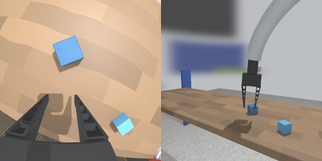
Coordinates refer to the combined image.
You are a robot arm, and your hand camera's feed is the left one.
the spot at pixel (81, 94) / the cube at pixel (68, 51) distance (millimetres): 105
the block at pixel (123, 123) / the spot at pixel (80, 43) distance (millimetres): 207
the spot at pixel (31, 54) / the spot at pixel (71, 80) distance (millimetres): 112
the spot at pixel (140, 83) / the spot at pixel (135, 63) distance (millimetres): 52
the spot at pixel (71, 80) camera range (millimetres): 230
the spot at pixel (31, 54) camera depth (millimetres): 217
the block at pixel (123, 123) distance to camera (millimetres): 212
